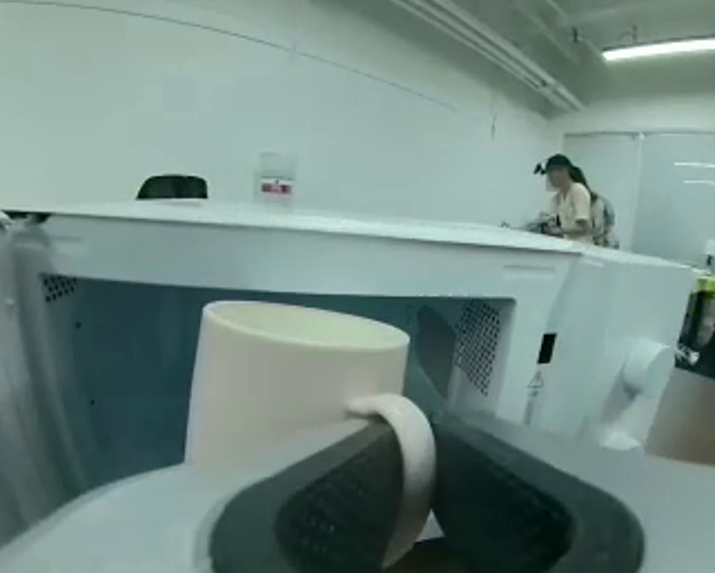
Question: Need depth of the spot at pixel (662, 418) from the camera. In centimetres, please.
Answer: roughly 39 cm

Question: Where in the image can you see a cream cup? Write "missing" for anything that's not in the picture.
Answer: (286, 380)

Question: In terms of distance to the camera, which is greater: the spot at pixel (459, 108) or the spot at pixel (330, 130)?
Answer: the spot at pixel (459, 108)

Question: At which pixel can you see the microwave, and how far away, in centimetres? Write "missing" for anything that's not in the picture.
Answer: (366, 270), 18 cm

